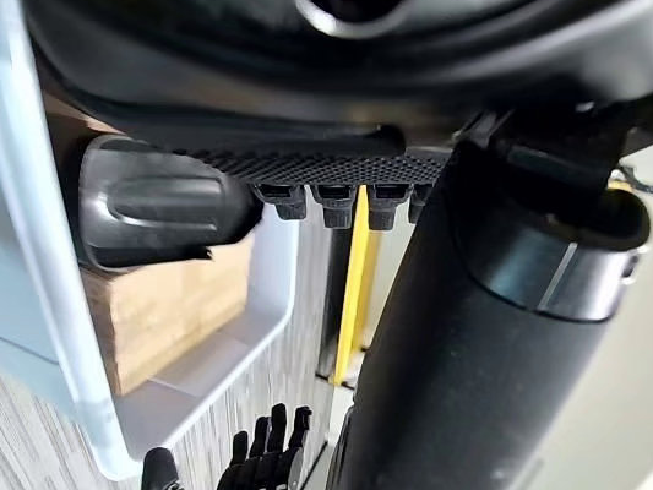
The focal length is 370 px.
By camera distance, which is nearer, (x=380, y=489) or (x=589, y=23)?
(x=589, y=23)

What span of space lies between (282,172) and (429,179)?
0.040 meters

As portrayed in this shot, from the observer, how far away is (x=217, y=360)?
61.9 cm

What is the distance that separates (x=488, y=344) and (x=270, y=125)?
5.2 cm

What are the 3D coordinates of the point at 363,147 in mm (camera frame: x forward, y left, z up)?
(67, -7, 18)

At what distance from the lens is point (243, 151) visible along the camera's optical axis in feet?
0.250

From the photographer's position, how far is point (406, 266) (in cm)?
7.3

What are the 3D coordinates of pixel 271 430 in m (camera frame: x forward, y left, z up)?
(0.438, 0.063, -0.216)

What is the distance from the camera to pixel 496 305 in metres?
0.057

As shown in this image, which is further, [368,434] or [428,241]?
[368,434]

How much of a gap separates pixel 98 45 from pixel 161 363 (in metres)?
0.611

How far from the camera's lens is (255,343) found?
2.182ft

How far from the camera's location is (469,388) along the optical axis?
6.6 centimetres

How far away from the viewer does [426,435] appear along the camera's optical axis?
0.074m

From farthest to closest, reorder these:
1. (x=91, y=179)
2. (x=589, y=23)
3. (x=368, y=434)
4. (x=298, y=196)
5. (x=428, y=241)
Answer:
(x=91, y=179)
(x=298, y=196)
(x=368, y=434)
(x=428, y=241)
(x=589, y=23)

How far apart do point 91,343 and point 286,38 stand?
416 millimetres

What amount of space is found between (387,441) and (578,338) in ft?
0.153

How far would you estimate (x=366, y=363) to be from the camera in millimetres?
88

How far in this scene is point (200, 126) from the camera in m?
0.064

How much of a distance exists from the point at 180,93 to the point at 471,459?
85 millimetres

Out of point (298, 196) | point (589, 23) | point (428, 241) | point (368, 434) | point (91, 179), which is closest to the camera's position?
point (589, 23)

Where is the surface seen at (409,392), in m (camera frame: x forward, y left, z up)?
(0.072, -0.017, -0.030)
